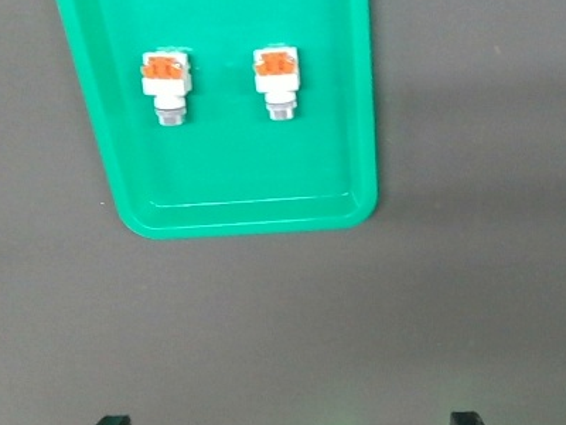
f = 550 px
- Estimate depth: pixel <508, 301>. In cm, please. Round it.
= 60
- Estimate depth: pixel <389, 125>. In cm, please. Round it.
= 53
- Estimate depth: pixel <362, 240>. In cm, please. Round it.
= 59
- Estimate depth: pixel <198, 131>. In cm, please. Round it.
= 56
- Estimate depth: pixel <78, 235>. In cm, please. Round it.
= 63
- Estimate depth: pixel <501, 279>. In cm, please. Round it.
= 59
